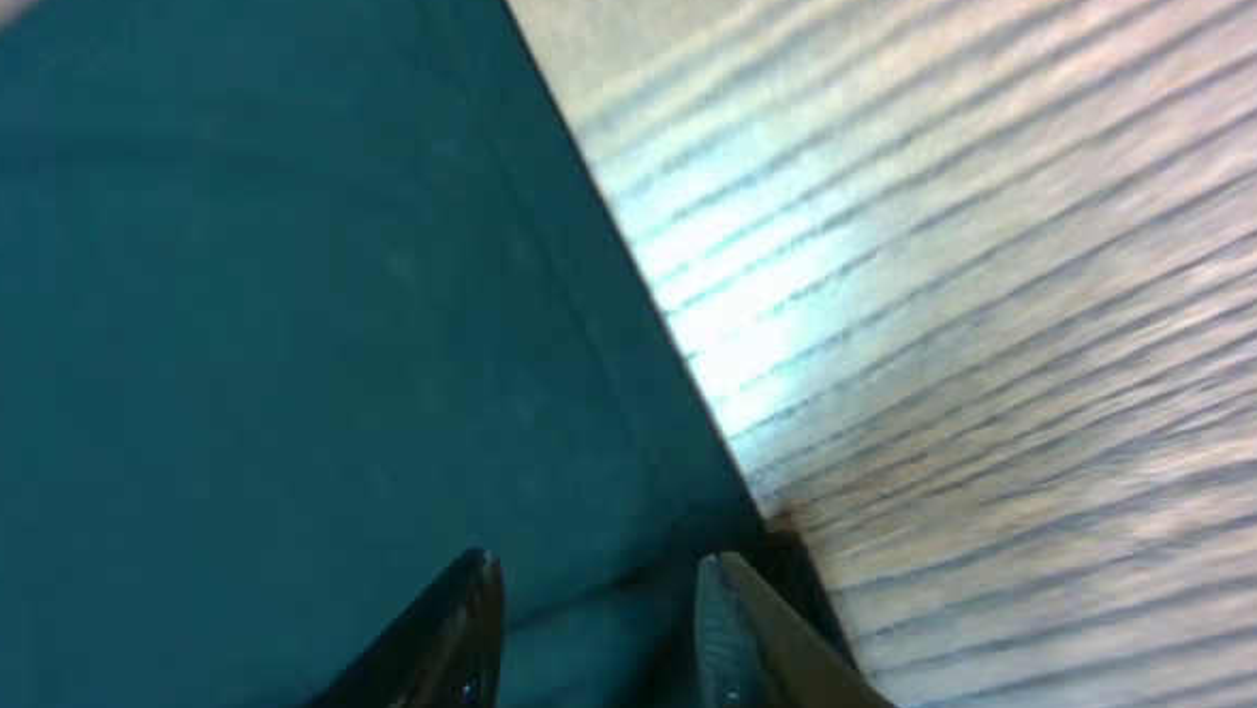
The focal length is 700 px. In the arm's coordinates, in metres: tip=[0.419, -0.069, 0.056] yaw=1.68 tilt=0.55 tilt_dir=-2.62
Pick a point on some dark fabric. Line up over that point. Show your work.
Dark fabric: pixel (300, 368)
Going straight down, the gripper lands at: (667, 507)
Error right in the image ≈ -0.099 m
Error up in the image ≈ 0.031 m
Image right, in the arm's axes = (cos(yaw), sin(yaw)) = (cos(1.68), sin(1.68)) = (-0.109, 0.994)
Image up, in the arm's axes = (-sin(yaw), cos(yaw)) = (-0.994, -0.109)
Move = error right × image right + error up × image up = -0.099 × (-0.109, 0.994) + 0.031 × (-0.994, -0.109) = (-0.020, -0.102) m
New position = tip + move = (0.419, -0.069) + (-0.020, -0.102) = (0.399, -0.171) m
Length of the move = √((-0.020)² + (-0.102)²) = 0.104 m
Lined up to begin with (within 0.02 m)? 0.104 ≥ 0.02, so no
